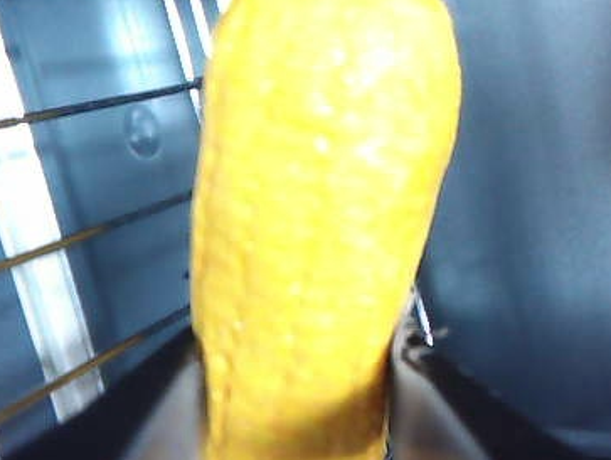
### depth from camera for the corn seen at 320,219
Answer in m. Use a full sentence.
The corn seen at 320,219 appears at a camera distance of 0.101 m.

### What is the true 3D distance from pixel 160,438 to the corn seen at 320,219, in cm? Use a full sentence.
Pixel 160,438 and the corn seen at 320,219 are 3.4 cm apart.

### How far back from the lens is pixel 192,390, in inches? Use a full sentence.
Measured from the camera, pixel 192,390 is 4.1 in away.

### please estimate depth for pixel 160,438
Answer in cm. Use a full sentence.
From where the picture was taken, pixel 160,438 is about 9.2 cm away.

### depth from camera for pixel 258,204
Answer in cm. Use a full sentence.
From where the picture was taken, pixel 258,204 is about 10.2 cm away.

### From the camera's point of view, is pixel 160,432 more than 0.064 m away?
yes

